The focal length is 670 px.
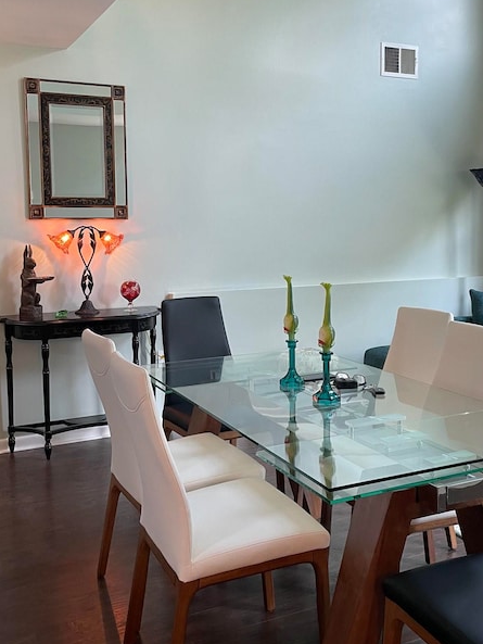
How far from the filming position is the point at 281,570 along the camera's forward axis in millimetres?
2779

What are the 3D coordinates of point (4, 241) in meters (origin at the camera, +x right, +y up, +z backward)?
(-1.46, 0.50, -4.12)

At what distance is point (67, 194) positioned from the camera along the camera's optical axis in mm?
4235

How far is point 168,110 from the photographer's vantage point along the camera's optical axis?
4.50m

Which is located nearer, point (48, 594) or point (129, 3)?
point (48, 594)

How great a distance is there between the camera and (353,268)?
5302mm

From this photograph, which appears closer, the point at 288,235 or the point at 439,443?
the point at 439,443

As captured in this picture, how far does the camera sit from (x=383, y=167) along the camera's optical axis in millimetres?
5337

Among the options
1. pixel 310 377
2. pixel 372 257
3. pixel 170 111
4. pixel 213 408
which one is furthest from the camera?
pixel 372 257

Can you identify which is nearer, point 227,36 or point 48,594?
point 48,594

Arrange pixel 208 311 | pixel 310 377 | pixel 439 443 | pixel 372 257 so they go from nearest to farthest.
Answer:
pixel 439 443 → pixel 310 377 → pixel 208 311 → pixel 372 257

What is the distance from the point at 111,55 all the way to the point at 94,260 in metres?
1.33

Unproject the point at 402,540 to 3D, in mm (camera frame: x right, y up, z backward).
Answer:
(434, -588, -1851)

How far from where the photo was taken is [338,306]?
17.1ft

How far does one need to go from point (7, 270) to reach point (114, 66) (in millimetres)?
1491

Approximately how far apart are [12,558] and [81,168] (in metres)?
2.42

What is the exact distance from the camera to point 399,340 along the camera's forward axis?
10.7 ft

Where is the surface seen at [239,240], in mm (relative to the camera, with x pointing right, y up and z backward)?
(-16, 589, -4827)

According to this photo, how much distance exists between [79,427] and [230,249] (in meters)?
1.61

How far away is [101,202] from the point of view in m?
4.33

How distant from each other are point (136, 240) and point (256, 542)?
2913 mm

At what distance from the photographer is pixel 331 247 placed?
5.20 meters

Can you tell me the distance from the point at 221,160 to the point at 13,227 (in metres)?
1.50
